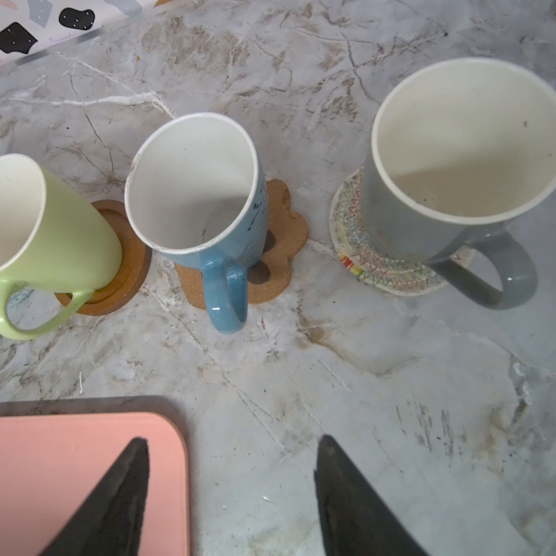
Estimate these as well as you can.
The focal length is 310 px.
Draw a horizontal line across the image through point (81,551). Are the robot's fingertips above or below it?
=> Above
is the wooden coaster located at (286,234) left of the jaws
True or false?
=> False
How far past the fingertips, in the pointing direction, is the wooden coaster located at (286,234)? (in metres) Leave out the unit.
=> 0.187
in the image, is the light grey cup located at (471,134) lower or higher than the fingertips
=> Higher
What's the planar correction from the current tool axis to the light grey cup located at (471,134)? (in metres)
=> 0.140 to the right, 0.075 up
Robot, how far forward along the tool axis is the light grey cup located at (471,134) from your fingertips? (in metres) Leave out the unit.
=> 0.131
